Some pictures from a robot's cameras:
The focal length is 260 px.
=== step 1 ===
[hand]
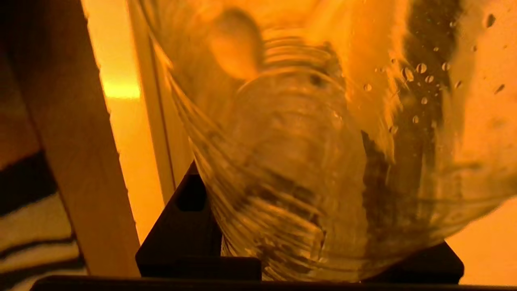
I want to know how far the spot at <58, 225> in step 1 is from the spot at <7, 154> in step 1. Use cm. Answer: 16.1
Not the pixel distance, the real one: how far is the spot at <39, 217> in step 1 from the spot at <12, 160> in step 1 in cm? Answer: 11.9
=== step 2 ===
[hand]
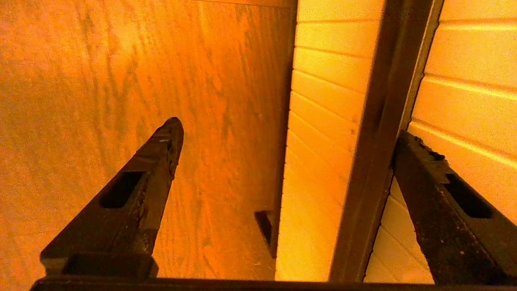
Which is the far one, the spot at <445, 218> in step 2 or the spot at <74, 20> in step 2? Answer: spot at <74, 20> in step 2
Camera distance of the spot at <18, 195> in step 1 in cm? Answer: 46.9
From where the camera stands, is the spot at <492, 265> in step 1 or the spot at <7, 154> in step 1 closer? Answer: spot at <492, 265> in step 1
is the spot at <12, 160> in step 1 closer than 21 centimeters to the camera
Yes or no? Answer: no
